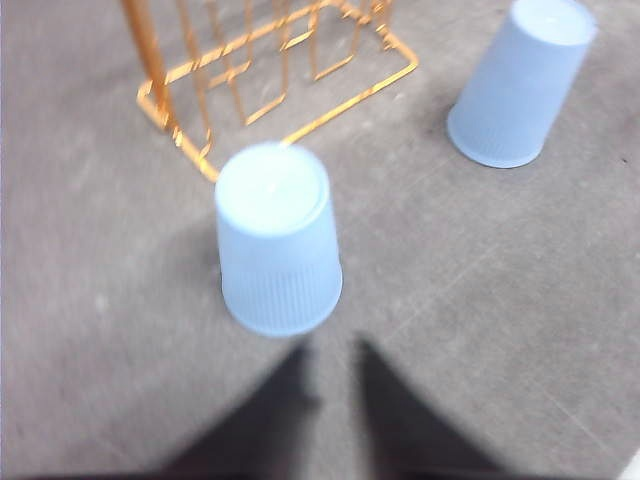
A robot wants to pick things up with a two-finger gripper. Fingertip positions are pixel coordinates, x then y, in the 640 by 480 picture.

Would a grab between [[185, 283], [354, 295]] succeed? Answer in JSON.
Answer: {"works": false, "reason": "slips"}

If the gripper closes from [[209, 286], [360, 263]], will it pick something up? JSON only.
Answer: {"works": false, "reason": "slips"}

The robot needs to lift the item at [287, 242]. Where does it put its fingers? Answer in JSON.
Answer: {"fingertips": [[200, 243], [349, 222]]}

